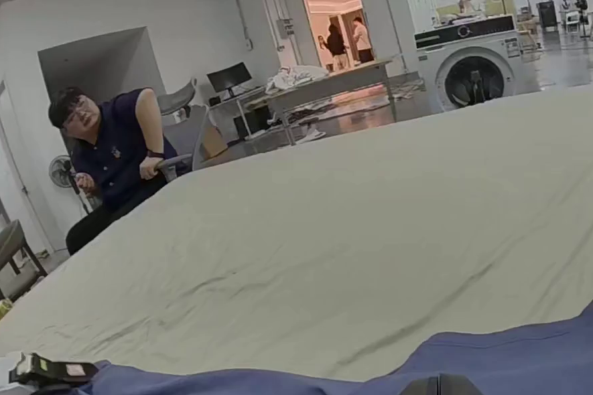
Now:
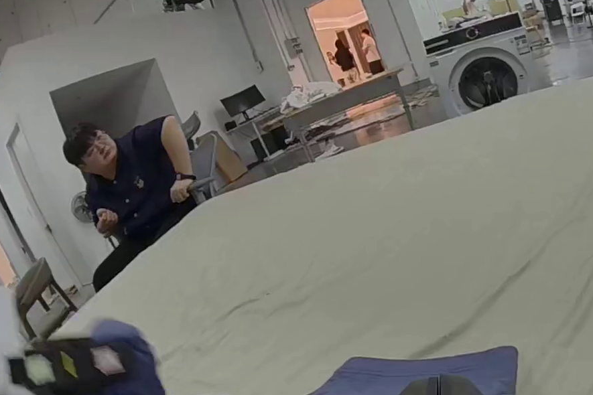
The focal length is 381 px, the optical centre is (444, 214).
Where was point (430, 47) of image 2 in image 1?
[421, 41]
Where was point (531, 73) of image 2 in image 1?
[518, 76]
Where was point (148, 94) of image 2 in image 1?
[135, 62]
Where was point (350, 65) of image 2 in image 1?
[340, 51]
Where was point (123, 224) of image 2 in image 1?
[100, 191]
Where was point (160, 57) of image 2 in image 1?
[151, 26]
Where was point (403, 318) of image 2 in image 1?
[364, 308]
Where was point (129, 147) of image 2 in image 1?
[109, 116]
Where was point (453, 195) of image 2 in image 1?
[426, 191]
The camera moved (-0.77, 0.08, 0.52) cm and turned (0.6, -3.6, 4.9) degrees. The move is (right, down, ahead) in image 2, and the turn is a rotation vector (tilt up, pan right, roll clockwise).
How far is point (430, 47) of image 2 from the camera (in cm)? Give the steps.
Match in image 1: (421, 41)
Lens distortion: too large to triangulate
Estimated depth ≈ 207.5 cm
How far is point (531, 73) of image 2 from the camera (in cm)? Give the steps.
Match in image 1: (518, 76)
Lens distortion: too large to triangulate
Estimated depth ≈ 208.6 cm
